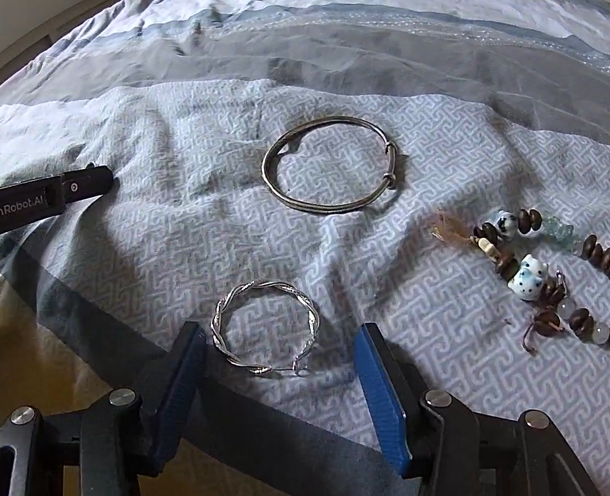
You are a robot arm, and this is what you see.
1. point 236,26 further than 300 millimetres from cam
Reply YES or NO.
YES
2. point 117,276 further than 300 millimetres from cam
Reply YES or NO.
NO
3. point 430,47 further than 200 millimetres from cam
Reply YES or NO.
YES
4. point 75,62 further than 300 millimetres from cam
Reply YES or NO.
YES
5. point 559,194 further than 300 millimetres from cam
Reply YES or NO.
NO
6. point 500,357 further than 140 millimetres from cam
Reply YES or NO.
NO
